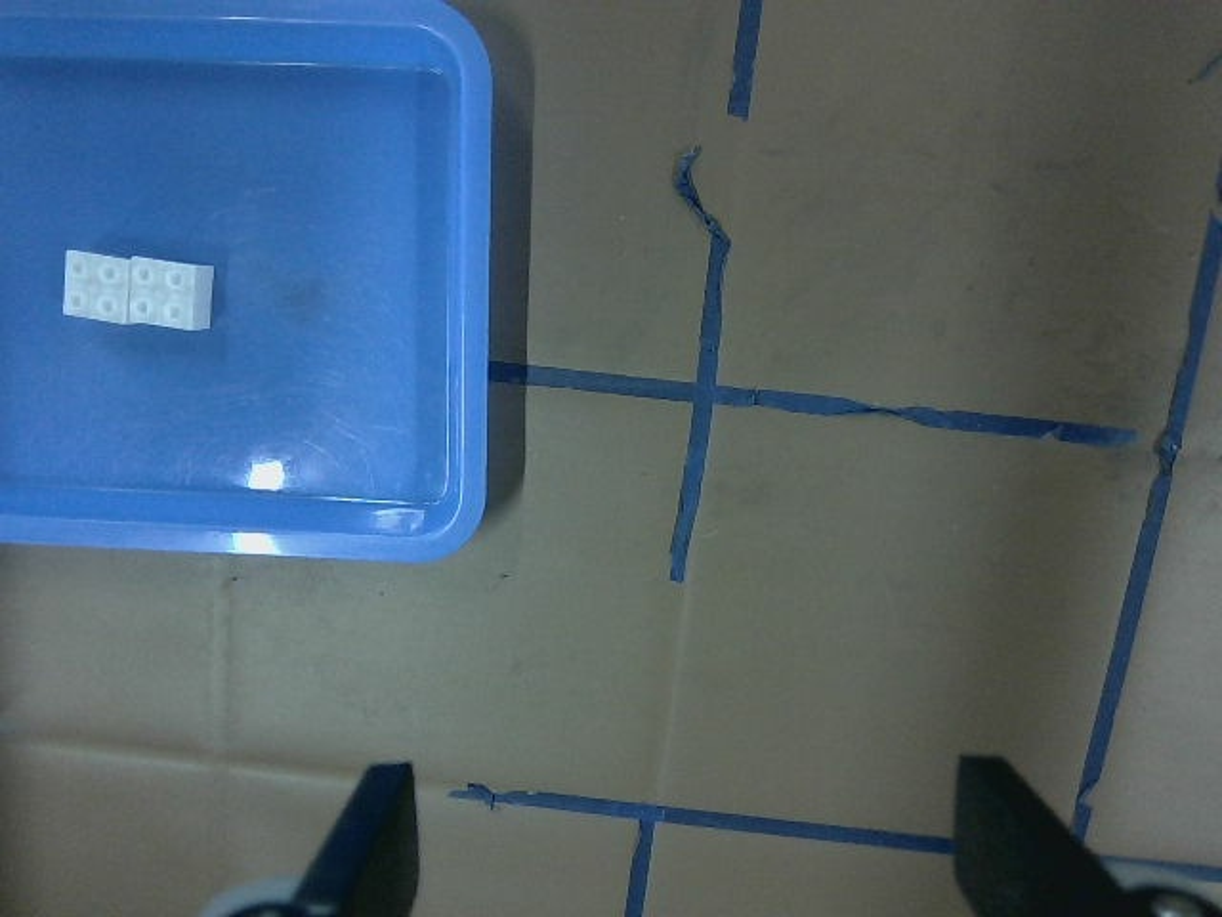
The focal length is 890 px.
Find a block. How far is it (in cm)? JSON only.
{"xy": [96, 277], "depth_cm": 43.4}
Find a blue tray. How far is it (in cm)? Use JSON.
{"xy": [298, 148], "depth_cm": 43.7}
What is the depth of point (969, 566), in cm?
46.2
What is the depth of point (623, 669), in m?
0.481
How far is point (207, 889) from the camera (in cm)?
51.9
